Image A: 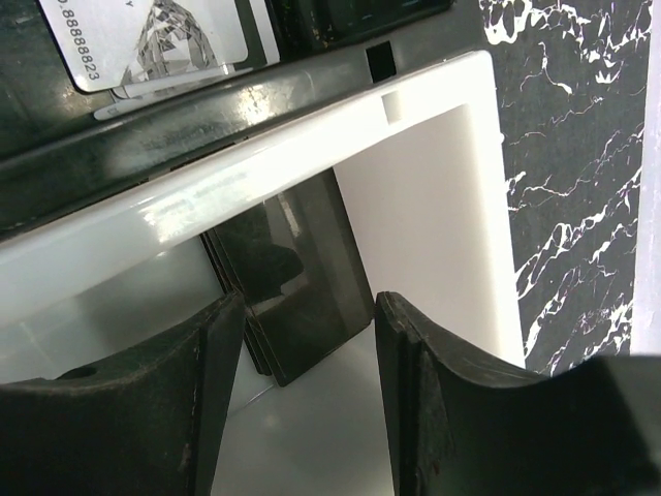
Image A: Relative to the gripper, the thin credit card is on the left.
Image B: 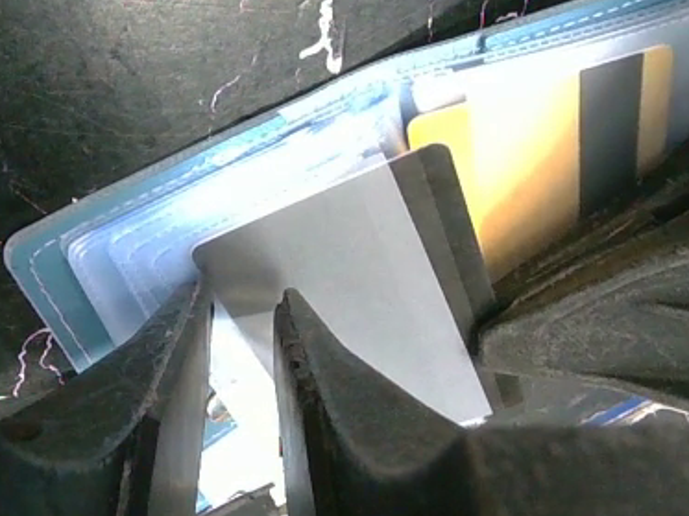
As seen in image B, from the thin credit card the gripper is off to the left.
